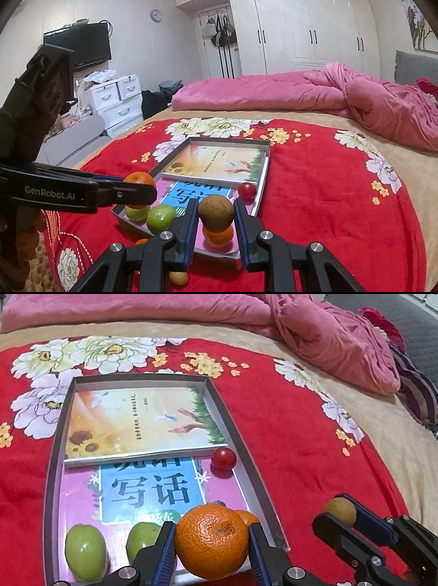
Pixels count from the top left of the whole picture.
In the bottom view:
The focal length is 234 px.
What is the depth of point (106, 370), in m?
0.352
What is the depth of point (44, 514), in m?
0.165
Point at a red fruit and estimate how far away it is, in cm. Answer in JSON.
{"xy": [223, 458], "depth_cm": 27.7}
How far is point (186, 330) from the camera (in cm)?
56.5
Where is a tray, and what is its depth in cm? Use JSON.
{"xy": [50, 482], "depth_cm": 19.2}
